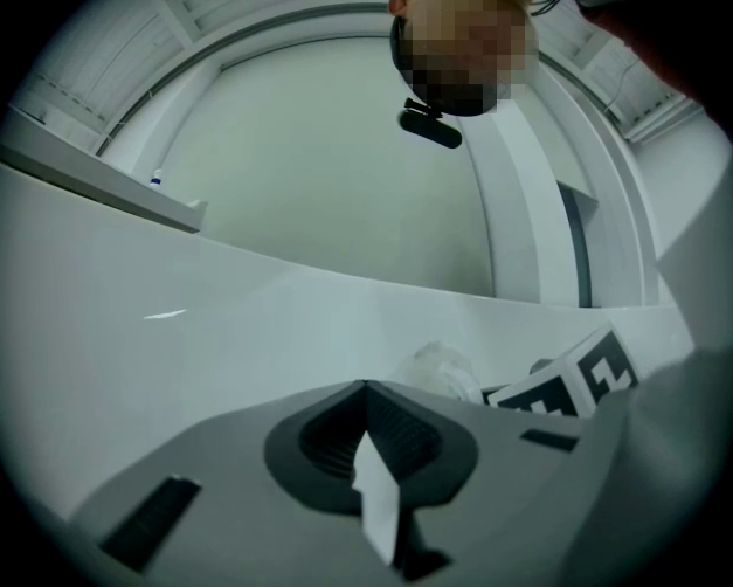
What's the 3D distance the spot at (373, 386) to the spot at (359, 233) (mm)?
That's roughly 440 millimeters.
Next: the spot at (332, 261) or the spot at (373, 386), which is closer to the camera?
the spot at (373, 386)
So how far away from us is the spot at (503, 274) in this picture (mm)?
Looks like 464 millimeters.
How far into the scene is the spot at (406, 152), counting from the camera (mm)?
Its depth is about 498 millimeters.
